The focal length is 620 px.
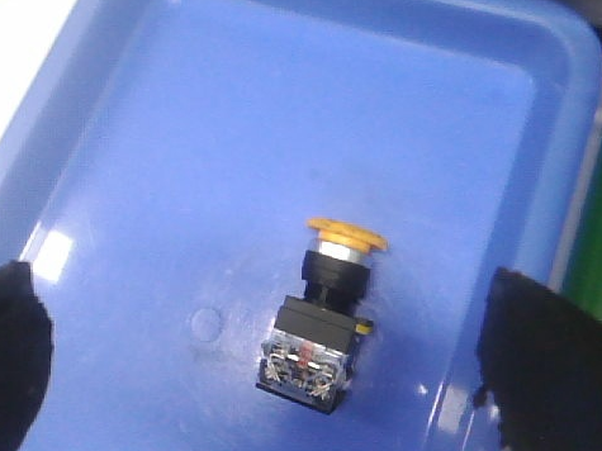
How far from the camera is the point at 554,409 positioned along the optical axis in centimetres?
8.5

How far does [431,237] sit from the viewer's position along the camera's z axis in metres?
0.292

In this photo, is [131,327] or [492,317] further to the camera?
[131,327]

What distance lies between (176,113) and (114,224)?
0.222 feet

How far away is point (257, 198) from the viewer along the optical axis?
31.0 cm

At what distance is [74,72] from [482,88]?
20.8cm

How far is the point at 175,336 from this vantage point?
0.298 meters

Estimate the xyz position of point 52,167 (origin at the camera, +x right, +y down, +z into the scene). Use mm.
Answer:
(-130, -30, 321)

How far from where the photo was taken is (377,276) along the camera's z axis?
0.960 feet

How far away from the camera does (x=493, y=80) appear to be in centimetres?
30.6

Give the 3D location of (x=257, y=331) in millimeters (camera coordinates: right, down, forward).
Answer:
(-20, 49, 293)

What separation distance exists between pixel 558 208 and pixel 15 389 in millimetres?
220

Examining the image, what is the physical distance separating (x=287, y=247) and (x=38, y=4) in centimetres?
22.2

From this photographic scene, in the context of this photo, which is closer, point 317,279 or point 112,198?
point 317,279

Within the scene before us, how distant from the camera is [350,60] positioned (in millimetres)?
322

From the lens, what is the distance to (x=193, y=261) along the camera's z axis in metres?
0.306

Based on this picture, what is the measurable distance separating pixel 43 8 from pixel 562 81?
29.4cm

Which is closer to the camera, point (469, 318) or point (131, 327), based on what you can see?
point (469, 318)

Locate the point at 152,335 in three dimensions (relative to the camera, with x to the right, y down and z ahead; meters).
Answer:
(-0.071, 0.052, 0.300)

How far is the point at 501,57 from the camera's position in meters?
0.299

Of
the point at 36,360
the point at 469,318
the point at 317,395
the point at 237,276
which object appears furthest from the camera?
the point at 237,276

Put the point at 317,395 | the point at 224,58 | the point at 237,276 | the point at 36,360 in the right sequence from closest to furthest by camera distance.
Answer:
the point at 36,360 < the point at 317,395 < the point at 237,276 < the point at 224,58

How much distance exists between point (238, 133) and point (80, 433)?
161mm
